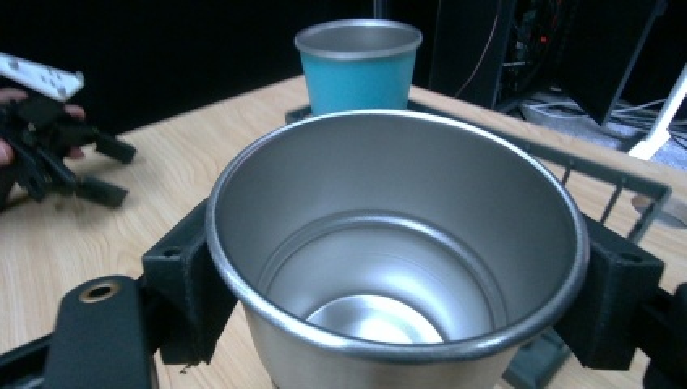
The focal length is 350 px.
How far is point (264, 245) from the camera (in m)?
0.101
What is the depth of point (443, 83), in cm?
160.2
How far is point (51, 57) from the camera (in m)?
0.715
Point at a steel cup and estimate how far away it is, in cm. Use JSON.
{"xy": [396, 268], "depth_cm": 13.0}
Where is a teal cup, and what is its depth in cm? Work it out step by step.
Location: (360, 65)
Edge pixels: (304, 69), (414, 60)
Size in the image = √((414 − 304)² + (69 − 60)²) = 110 px
Real size ≈ 7.0 cm
Depth = focal length × real size / size in the image = 350 × 7.0 / 110 = 22.3 cm
